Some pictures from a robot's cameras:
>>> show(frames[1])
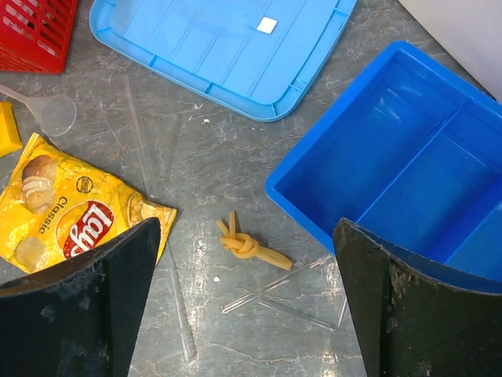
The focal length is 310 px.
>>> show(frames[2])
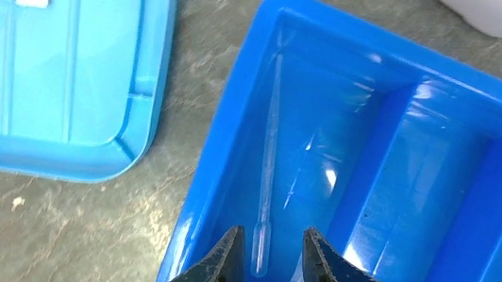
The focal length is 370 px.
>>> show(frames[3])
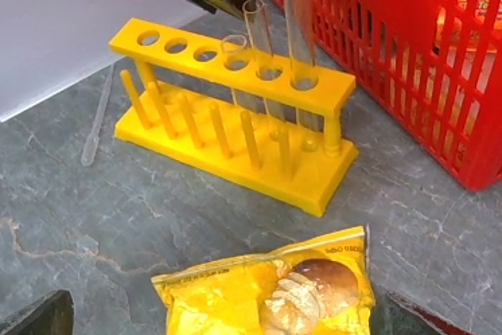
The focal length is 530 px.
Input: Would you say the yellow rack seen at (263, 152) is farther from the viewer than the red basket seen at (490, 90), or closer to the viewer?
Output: farther
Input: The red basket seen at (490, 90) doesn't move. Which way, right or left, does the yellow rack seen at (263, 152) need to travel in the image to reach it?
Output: right
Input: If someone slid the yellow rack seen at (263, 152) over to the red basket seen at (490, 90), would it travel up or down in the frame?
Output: up
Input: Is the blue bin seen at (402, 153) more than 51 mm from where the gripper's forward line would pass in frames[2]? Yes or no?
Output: Yes.
